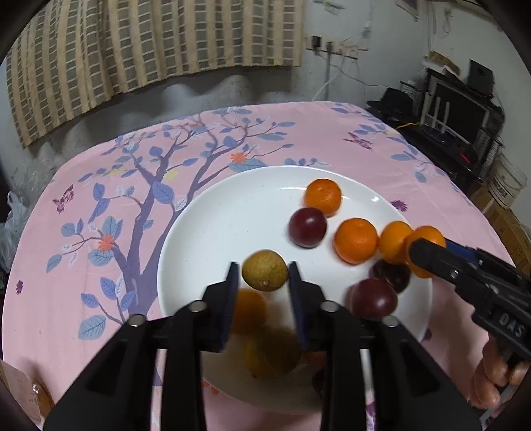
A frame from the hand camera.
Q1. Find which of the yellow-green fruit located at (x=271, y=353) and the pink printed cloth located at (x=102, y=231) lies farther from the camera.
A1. pink printed cloth

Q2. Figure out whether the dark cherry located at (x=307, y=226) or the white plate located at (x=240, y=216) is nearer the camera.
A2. dark cherry

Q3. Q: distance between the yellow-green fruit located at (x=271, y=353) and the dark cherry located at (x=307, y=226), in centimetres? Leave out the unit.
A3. 11.5

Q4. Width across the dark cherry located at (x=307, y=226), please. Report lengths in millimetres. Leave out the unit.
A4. 37

